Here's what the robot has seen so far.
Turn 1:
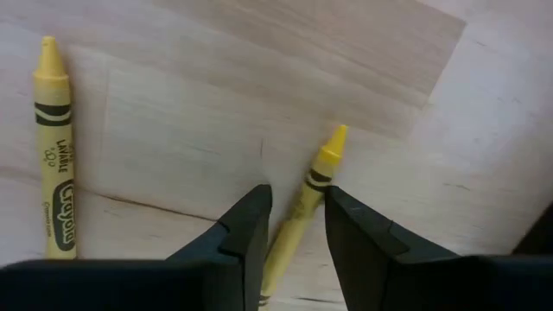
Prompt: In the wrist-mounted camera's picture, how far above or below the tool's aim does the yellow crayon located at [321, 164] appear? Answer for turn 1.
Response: 0.7 inches up.

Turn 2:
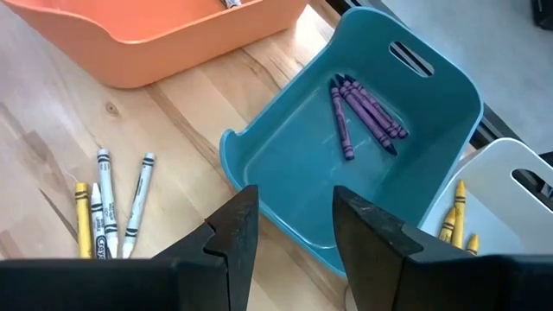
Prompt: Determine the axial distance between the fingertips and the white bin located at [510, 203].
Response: 5.4 inches.

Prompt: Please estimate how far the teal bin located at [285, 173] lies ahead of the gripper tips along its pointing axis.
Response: 5.8 inches.

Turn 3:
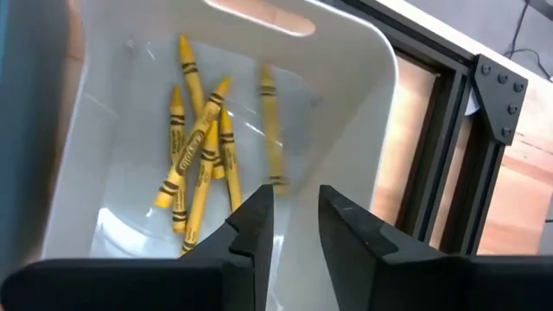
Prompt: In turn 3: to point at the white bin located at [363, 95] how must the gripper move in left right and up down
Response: 1.4 inches right, 1.3 inches up.

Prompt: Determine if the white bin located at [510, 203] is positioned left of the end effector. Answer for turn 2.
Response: No.

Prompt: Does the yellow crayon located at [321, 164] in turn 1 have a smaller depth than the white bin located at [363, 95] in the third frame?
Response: Yes.

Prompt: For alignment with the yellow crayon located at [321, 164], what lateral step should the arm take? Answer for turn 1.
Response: 0.2 inches right.

